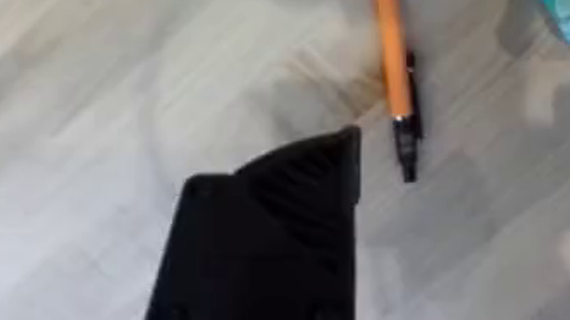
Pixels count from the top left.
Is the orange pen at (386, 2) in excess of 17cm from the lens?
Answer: yep
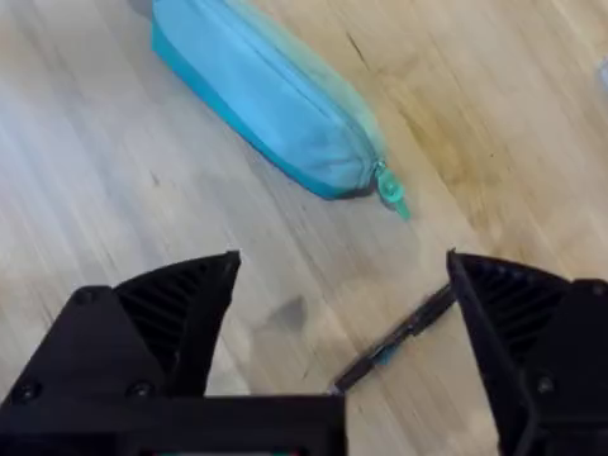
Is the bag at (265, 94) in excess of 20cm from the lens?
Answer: yep
